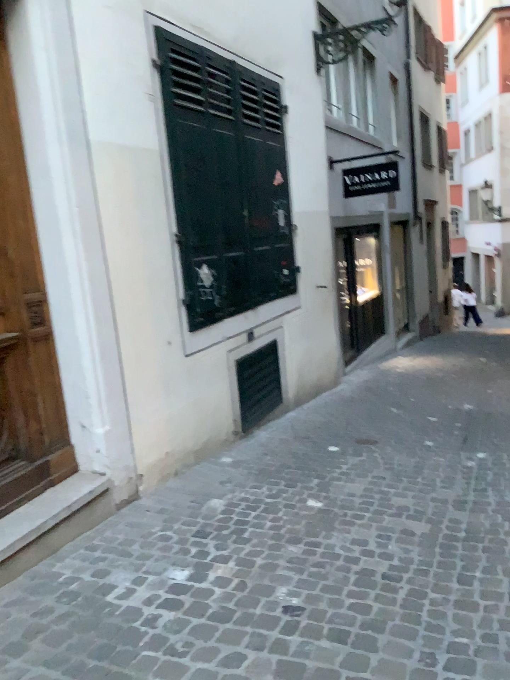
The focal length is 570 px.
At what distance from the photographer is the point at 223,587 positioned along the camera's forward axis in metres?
2.42

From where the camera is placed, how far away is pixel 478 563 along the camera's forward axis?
8.41 ft

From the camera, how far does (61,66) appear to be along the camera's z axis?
9.61ft

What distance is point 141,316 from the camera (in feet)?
11.5

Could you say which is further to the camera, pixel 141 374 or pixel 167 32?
pixel 167 32

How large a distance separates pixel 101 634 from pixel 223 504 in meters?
1.22

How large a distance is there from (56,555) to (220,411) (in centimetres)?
188

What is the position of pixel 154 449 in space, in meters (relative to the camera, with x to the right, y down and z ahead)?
(-0.64, 0.74, 3.63)

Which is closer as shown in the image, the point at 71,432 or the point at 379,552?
the point at 379,552

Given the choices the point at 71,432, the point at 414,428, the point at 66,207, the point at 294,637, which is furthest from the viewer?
the point at 414,428

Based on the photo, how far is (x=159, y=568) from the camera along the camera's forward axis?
2596 millimetres

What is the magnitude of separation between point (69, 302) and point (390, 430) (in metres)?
2.89

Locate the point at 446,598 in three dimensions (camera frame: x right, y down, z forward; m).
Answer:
(0.78, 1.07, 2.29)

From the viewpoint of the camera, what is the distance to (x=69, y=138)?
298 centimetres

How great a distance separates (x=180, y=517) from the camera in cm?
313

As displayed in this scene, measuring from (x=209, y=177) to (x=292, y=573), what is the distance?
2.90m

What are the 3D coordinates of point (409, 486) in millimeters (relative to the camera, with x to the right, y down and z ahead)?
(968, 957, 3541)

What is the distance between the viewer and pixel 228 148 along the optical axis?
14.9 ft

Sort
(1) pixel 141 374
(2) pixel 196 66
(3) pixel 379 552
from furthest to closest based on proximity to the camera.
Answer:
(2) pixel 196 66, (1) pixel 141 374, (3) pixel 379 552

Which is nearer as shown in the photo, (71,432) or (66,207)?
(66,207)

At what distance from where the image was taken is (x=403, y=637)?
2.05 metres

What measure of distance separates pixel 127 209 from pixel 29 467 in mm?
1559

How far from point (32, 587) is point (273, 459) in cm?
198
